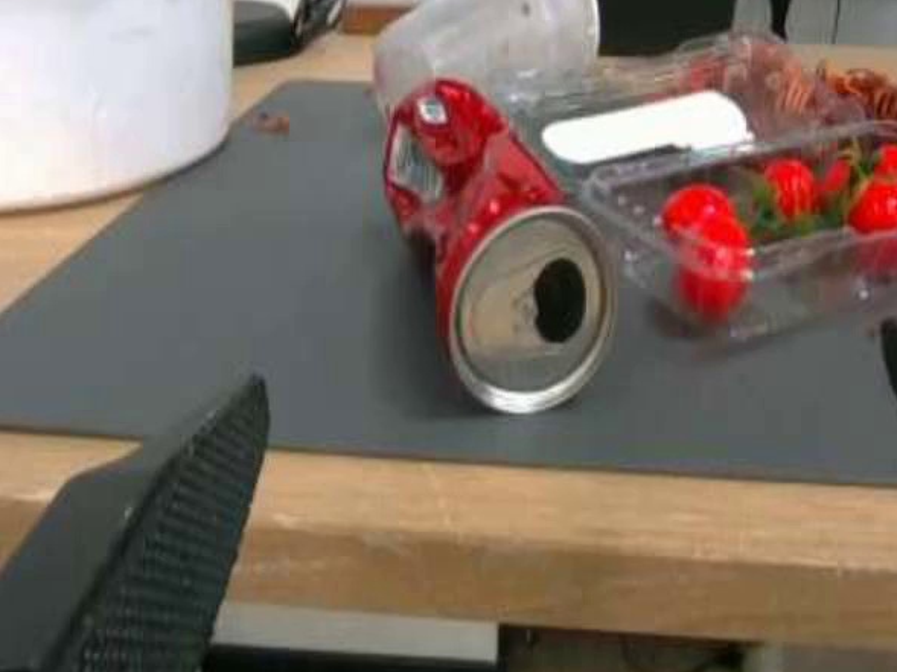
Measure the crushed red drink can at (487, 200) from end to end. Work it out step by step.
True size ≈ 13.3 cm
Edges: (440, 80), (565, 399)
Apparent size = √((565 − 440)² + (399 − 80)²) = 343 px
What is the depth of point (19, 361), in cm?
25.3
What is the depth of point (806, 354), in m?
0.269
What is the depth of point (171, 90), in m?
0.381
